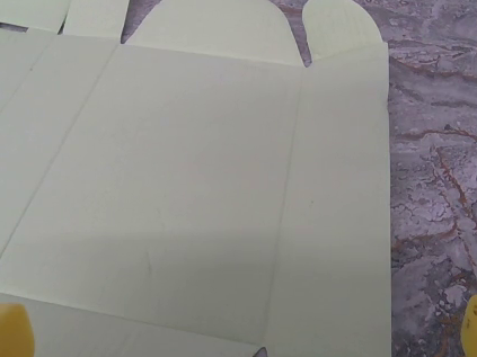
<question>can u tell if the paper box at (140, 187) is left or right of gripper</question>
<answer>left</answer>
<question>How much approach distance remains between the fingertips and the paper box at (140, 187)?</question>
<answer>9.2 cm</answer>
